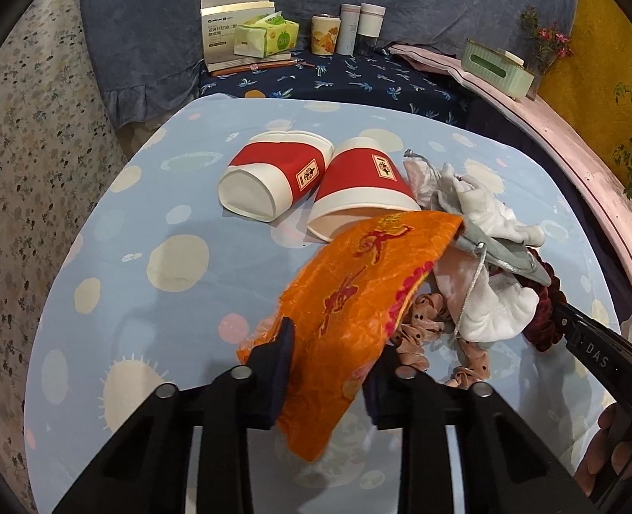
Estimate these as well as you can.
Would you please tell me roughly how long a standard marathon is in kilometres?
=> About 42 kilometres
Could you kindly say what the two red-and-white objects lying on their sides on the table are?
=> They are paper cups.
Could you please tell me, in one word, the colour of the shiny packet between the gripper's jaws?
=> Orange
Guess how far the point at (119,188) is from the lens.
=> 220 mm
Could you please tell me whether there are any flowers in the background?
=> Yes, there are.
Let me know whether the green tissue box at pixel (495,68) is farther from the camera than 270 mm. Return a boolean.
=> true
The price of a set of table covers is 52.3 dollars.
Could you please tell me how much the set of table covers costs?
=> 52.3 dollars
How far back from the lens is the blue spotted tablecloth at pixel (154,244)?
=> 179 mm
